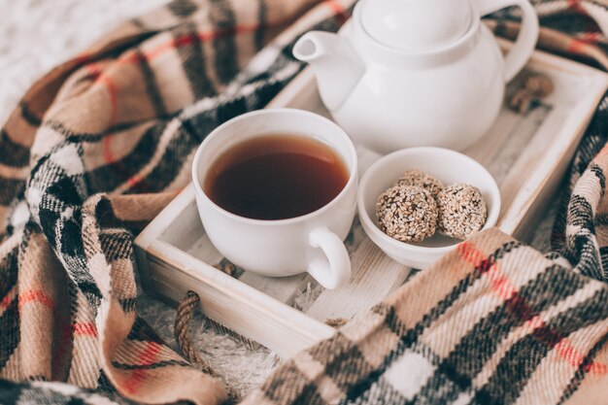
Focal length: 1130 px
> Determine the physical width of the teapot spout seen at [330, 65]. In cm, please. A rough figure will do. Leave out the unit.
3
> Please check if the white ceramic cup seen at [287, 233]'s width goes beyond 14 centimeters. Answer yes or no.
no
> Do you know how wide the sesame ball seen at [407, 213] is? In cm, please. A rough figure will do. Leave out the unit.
4
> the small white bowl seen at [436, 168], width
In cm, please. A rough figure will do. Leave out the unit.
9
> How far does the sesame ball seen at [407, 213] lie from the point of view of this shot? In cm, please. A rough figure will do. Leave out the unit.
69
